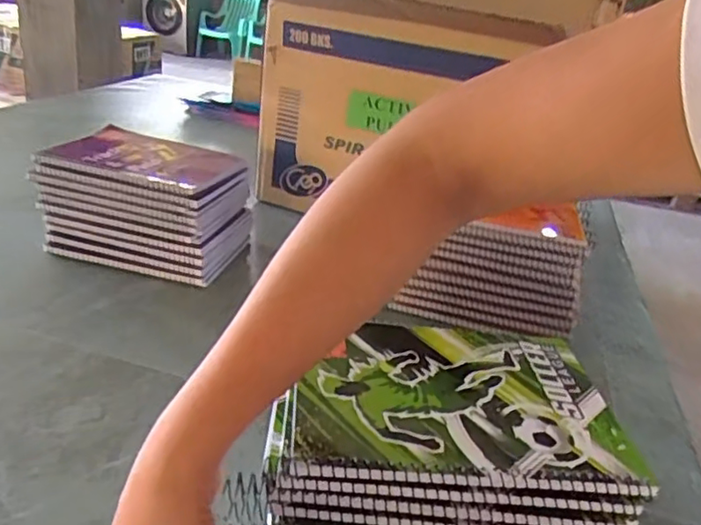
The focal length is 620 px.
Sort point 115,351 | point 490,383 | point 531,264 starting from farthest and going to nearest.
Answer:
1. point 531,264
2. point 115,351
3. point 490,383

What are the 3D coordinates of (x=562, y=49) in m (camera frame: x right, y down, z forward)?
(0.099, -0.100, 0.292)

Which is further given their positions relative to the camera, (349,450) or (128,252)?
(128,252)

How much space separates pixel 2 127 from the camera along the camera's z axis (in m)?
1.200

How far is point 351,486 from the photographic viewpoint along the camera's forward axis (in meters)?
0.325

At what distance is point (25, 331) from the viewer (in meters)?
0.587

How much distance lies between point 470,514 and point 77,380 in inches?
14.17

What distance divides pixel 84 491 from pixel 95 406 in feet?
0.297

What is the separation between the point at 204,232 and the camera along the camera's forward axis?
70.5 cm

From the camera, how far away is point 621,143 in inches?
10.66

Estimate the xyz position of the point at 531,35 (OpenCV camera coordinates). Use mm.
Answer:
(212, -266, 729)

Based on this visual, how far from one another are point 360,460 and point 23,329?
1.375ft

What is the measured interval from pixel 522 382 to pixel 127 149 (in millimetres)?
554

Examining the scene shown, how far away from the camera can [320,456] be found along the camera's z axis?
32.0cm

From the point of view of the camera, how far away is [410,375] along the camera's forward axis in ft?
1.304

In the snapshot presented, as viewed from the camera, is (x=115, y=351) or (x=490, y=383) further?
(x=115, y=351)

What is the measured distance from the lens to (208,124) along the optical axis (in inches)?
54.08

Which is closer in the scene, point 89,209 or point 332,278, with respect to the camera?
point 332,278

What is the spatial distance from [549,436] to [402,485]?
9.8 centimetres

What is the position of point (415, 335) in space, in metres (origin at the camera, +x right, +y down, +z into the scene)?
(0.045, 0.051, 0.436)

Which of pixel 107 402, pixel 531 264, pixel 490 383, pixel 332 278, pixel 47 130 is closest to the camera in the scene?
pixel 332 278

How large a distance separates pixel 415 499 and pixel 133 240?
1.631ft

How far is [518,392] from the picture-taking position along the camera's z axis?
0.396 metres
